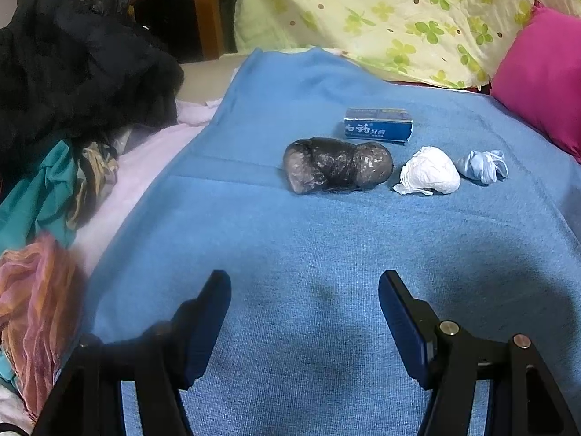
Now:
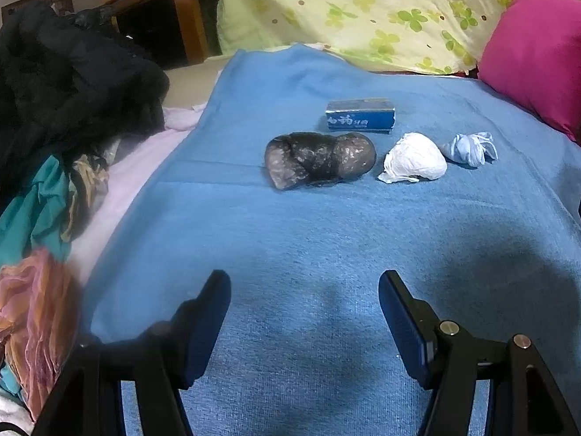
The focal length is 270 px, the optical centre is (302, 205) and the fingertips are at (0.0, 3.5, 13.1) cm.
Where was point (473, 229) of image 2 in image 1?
[483, 245]
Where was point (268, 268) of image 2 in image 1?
[283, 270]
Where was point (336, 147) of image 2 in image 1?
[355, 155]
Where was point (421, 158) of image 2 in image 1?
[436, 172]
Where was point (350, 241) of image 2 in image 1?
[365, 249]
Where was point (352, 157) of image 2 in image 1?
[370, 166]
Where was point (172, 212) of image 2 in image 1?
[183, 207]
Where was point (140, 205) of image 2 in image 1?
[150, 198]
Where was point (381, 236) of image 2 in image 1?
[395, 246]
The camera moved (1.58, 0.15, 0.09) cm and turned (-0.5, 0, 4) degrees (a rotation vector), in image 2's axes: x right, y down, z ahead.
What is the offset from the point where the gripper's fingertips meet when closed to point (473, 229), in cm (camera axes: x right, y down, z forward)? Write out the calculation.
In image 1: (483, 245)
Lens distortion: too large to triangulate
Depth by eye ~ 21.1 cm
Right of the camera ~ 15.7 cm
Down from the camera ~ 2.2 cm
From the fingertips = (right, down, depth) - fingertips = (15.7, 2.2, 21.1) - (0.0, 3.5, 13.1) = (15.7, -1.3, 8.0) cm
If I closed now, would that point be between the fingertips? no
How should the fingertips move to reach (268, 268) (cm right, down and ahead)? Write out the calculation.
In image 1: (283, 270)
Lens distortion: small
Without the rotation = (283, 270) rotated by (0.5, 0, -4) degrees = (288, 269)
Shift in x = 288 - 268 = 20 px
Pixels from centre = 288 - 302 = -14 px
Depth = (focal length * move right - pixels from centre * move ahead) / shift = (270 * 1.58 - (-14) * 0.09) / 20 = (426.6 - (-1.26)) / 20 = 427.86 / 20 = 21.4 cm
Right of the camera = (x - centre x) * depth / focal length = (268 - 302) * 21.4 / 270 = -2.7 cm
Down from the camera = (y - centre y) * depth / focal length = (268 - 205) * 21.4 / 270 = 5.0 cm
From the fingertips = (right, down, depth) - fingertips = (-2.7, 5.0, 21.4) - (0.0, 3.5, 13.1) = (-2.7, 1.5, 8.3) cm
If I closed now, would that point be between the fingertips? no
